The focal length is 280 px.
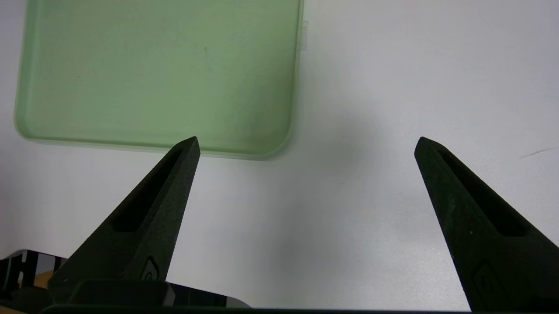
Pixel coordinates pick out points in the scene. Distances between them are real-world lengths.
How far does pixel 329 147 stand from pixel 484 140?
5.03 inches

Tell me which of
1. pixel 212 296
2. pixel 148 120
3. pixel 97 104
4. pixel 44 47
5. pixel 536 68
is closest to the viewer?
pixel 536 68

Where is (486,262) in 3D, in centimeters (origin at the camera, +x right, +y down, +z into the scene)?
(5.3, 2.7, 7.3)

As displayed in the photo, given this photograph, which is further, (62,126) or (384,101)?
(62,126)

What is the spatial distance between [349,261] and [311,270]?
0.04 meters

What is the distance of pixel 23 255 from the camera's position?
0.37 meters

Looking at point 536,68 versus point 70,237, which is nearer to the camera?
point 536,68

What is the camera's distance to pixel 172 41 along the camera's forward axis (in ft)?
1.06

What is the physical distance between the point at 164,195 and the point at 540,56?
0.30m

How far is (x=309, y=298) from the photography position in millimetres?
263

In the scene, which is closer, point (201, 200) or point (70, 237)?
point (201, 200)

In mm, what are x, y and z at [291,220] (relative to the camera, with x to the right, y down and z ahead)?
(9, 60, 273)

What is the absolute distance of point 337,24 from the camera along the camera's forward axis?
0.899ft

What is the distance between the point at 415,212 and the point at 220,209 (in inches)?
7.33

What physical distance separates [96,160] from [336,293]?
12.39 inches

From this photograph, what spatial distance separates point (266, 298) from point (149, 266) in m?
0.23

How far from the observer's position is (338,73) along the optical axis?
0.887 ft

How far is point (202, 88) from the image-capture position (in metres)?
0.31

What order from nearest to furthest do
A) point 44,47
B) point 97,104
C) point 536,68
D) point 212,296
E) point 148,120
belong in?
point 536,68 → point 212,296 → point 148,120 → point 97,104 → point 44,47

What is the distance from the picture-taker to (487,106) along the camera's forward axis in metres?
0.23

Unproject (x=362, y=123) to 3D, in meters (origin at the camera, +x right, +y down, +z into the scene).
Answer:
(0.074, -0.033, 0.261)

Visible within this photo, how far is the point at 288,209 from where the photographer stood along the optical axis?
0.27 m

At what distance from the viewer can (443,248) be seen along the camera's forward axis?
0.23 m
